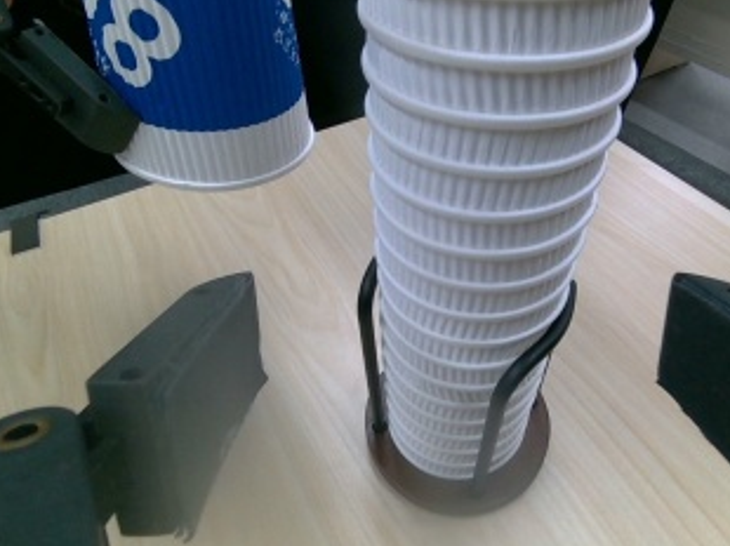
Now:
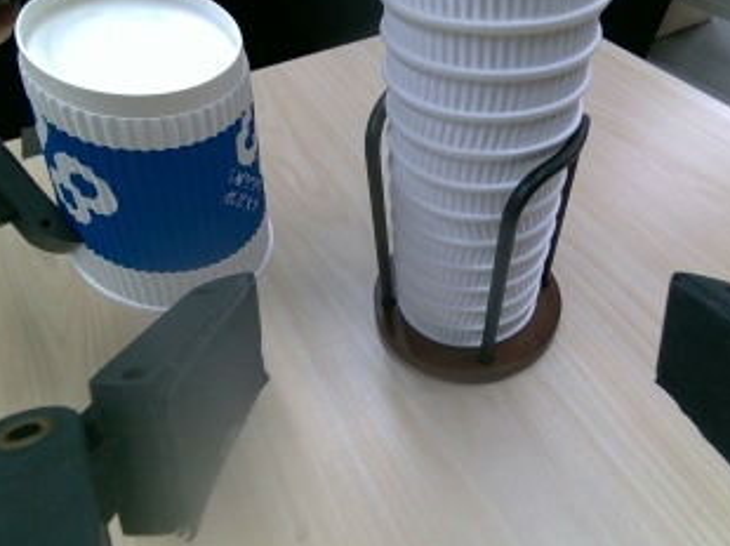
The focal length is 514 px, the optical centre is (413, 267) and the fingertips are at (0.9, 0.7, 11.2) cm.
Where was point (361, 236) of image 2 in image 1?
[351, 346]
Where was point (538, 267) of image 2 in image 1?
[530, 395]
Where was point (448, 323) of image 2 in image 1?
[439, 453]
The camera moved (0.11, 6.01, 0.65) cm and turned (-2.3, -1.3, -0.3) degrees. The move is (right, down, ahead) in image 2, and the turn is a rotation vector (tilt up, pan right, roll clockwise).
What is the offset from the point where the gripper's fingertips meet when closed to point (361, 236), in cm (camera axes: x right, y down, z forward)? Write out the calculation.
Same point in image 1: (351, 346)
Lens distortion: small
With the camera's turn undone = (351, 346) rotated by (2.3, 1.3, 0.3) degrees = (363, 325)
Disparity in y = 325 - 236 = 89 px
Pixels from centre = 325 - 267 = 58 px
Depth = (focal length × move down - pixels from centre × move ahead) / disparity = (514 × 6.01 - 58 × 0.65) / 89 = (3089.14 - 37.7) / 89 = 3051.44 / 89 = 34.3 cm
Right of the camera = (x - centre x) × depth / focal length = (361 - 413) × 34.3 / 514 = -3.5 cm
Down from the camera = (y - centre y) × depth / focal length = (236 - 267) × 34.3 / 514 = -2.1 cm
From the fingertips = (right, down, depth) - fingertips = (-3.5, -2.1, 34.3) - (0.9, 0.7, 11.2) = (-4.4, -2.8, 23.1) cm
Between the fingers? no
